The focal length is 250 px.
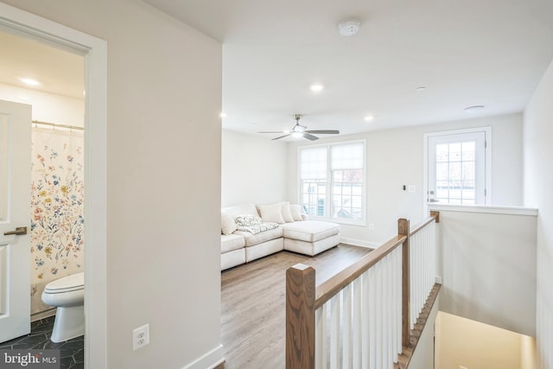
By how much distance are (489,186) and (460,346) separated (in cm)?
267

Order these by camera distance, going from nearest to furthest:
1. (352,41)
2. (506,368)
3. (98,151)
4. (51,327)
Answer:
(98,151) < (352,41) < (51,327) < (506,368)

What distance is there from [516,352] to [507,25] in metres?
4.63

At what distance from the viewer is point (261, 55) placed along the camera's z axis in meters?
2.21

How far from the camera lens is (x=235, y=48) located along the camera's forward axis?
209 cm

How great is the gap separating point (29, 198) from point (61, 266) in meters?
0.88

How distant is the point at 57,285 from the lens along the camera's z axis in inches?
89.6

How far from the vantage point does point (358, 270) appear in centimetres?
124

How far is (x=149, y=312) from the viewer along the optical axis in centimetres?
157

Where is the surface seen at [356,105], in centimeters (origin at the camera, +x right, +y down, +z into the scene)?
(114, -113, 363)

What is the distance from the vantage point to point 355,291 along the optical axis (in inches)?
51.1

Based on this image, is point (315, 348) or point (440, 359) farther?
point (440, 359)

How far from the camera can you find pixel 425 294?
9.32ft

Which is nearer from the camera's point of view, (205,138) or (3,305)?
(205,138)

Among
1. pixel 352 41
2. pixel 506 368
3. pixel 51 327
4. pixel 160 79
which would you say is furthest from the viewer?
pixel 506 368

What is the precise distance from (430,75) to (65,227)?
4226mm

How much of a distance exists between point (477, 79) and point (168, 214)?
10.8ft

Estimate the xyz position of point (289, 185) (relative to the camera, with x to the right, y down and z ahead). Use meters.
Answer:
(0.36, 0.02, 6.89)

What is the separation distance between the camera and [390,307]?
173 centimetres

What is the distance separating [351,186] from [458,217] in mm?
2690

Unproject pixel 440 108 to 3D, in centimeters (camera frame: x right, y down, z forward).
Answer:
(241, -112, 373)

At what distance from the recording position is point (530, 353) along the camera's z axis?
3059 millimetres

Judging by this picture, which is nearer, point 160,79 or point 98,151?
point 98,151
